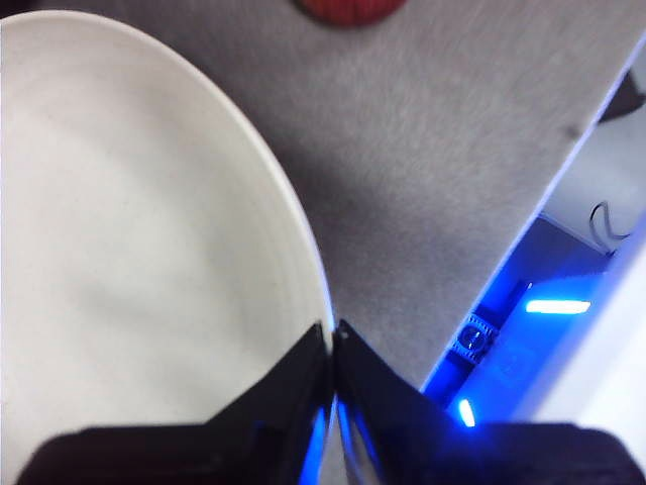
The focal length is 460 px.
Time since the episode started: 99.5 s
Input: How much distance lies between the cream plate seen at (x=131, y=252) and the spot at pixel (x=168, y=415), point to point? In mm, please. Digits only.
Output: 66
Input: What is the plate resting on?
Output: a grey surface
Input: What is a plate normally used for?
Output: serving food
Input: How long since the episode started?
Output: 99.5 s
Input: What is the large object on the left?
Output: a cream plate
